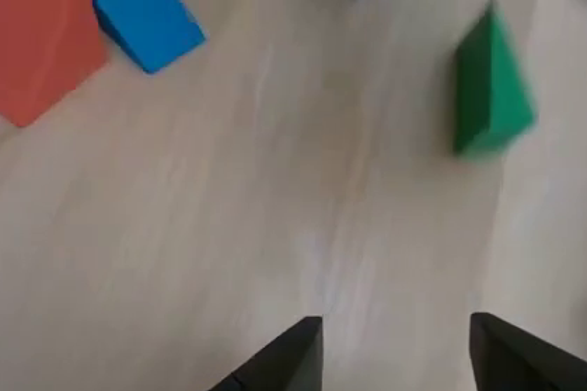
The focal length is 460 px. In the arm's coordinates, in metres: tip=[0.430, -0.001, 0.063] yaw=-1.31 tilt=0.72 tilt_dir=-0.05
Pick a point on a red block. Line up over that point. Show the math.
Red block: at (34, 51)
Going straight down, the gripper lands at: (330, 356)
Offset right in the picture ≈ -0.108 m
Offset up in the picture ≈ 0.092 m
Picture right, in the arm's axes = (cos(yaw), sin(yaw)) = (cos(-1.31), sin(-1.31)) = (0.258, -0.966)
Picture up, in the arm's axes = (-sin(yaw), cos(yaw)) = (0.966, 0.258)
Move = offset right × picture right + offset up × picture up = -0.108 × (0.258, -0.966) + 0.092 × (0.966, 0.258) = (0.061, 0.128) m
Goal = tip + move = (0.430, -0.001) + (0.061, 0.128) = (0.491, 0.127) m
Length of the move = √(0.061² + 0.128²) = 0.142 m
Already lined up (within 0.02 m)? 0.142 ≥ 0.02, so no
